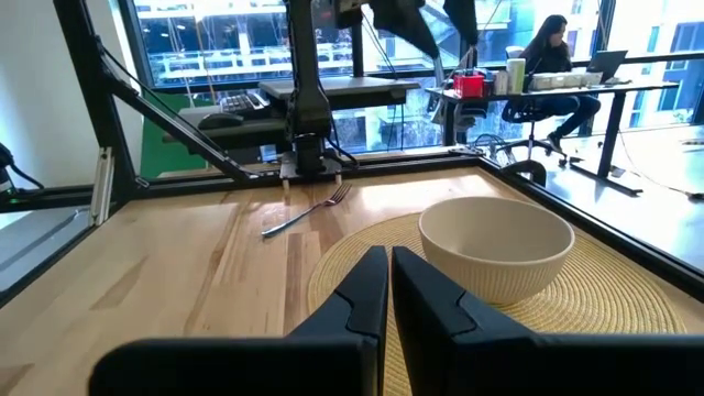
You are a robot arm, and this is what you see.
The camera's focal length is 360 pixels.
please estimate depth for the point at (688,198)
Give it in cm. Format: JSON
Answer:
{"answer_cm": 272.5}
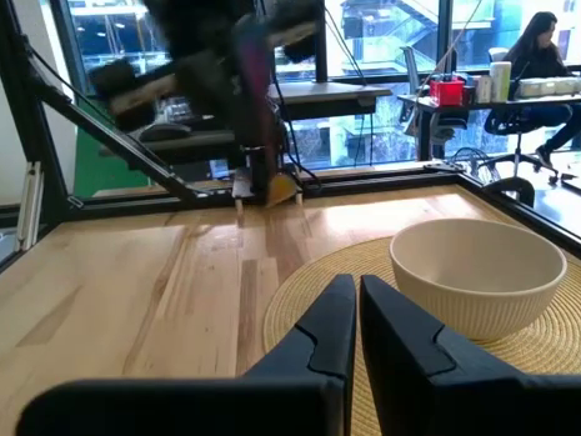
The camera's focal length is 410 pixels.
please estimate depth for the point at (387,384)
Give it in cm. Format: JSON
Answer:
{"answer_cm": 7.6}
